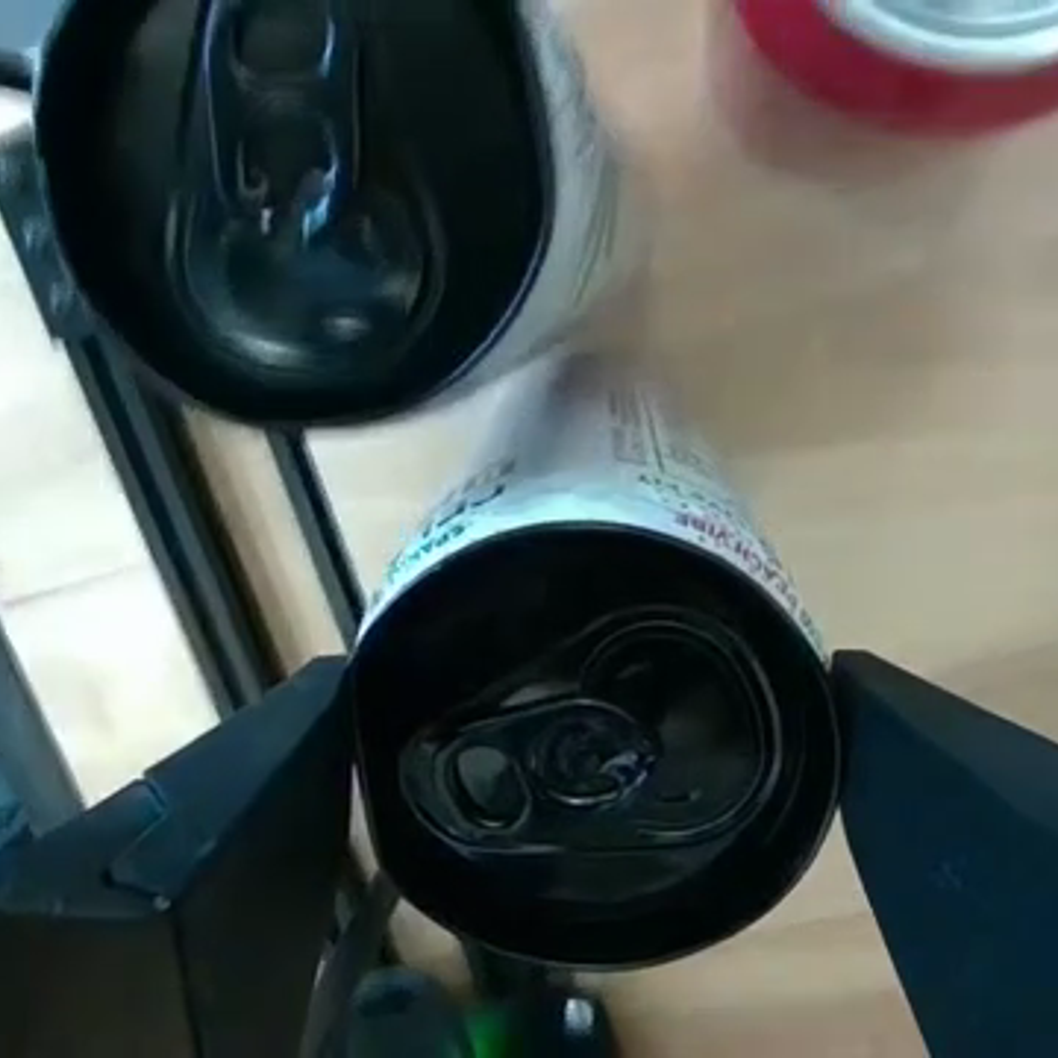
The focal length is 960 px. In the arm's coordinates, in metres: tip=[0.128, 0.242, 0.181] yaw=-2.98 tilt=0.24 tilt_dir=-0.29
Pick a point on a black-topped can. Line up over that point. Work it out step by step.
Black-topped can: pixel (601, 724)
Going straight down, the gripper lands at: (594, 703)
Gap right in the picture ≈ 0.001 m
Gap up in the picture ≈ 0.001 m
Picture right, in the arm's axes = (cos(yaw), sin(yaw)) = (cos(-2.98), sin(-2.98)) = (-0.987, -0.161)
Picture up, in the arm's axes = (-sin(yaw), cos(yaw)) = (0.161, -0.987)
Move = gap right * picture right + gap up * picture up = 0.001 * (-0.987, -0.161) + 0.001 * (0.161, -0.987) = (-0.001, -0.001) m
New position = tip + move = (0.128, 0.242) + (-0.001, -0.001) = (0.127, 0.241) m
Length of the move = sqrt((-0.001)^2 + (-0.001)^2) = 0.001 m
Already lined up (within 0.02 m)? 0.001 < 0.02, so yes
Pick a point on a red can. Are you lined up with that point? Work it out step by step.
Red can: pixel (947, 69)
Going straight down, the gripper lands at: (594, 703)
Gap right in the picture ≈ 0.036 m
Gap up in the picture ≈ 0.070 m
Picture right, in the arm's axes = (cos(yaw), sin(yaw)) = (cos(-2.98), sin(-2.98)) = (-0.987, -0.161)
Picture up, in the arm's axes = (-sin(yaw), cos(yaw)) = (0.161, -0.987)
Move = gap right * picture right + gap up * picture up = 0.036 * (-0.987, -0.161) + 0.070 * (0.161, -0.987) = (-0.024, -0.075) m
New position = tip + move = (0.128, 0.242) + (-0.024, -0.075) = (0.104, 0.167) m
Length of the move = sqrt((-0.024)^2 + (-0.075)^2) = 0.079 m
Lined up (within 0.02 m)? 0.079 >= 0.02, so no
